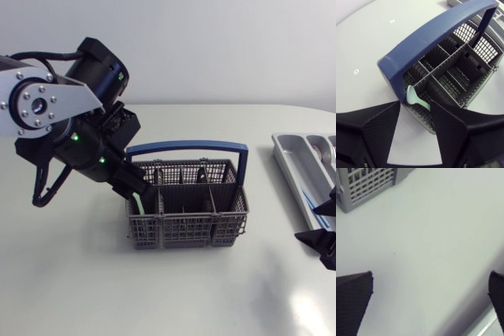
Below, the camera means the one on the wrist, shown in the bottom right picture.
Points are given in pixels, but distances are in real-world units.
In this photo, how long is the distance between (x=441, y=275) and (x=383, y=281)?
5.7cm

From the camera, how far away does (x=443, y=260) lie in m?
0.228

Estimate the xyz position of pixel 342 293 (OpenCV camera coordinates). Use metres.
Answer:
(-0.030, 0.016, 0.081)

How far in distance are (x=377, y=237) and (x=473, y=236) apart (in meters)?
0.104

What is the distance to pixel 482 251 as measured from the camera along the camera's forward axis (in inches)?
9.41

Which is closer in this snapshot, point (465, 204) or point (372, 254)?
point (372, 254)

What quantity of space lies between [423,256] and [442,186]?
9.3cm

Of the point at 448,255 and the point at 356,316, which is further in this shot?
the point at 448,255

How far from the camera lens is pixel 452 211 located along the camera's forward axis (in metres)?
0.250

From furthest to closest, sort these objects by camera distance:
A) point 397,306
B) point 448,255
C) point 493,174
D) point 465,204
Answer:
point 493,174
point 465,204
point 448,255
point 397,306

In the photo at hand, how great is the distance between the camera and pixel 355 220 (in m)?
0.226

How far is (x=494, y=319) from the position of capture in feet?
0.580

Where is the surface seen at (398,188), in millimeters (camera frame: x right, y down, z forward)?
(-25, -73, 247)

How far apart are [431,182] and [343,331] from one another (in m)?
0.215

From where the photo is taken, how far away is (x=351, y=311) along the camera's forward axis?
3.51 inches

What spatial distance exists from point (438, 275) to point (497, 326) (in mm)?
82

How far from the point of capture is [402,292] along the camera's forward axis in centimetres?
21.0

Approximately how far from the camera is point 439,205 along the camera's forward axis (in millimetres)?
249

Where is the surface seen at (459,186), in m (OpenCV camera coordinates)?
(0.049, -0.081, 0.264)

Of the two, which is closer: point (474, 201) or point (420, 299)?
point (420, 299)

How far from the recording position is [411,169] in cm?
24.8

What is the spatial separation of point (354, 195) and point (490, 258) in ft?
0.518

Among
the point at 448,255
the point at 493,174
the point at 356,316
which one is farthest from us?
the point at 493,174
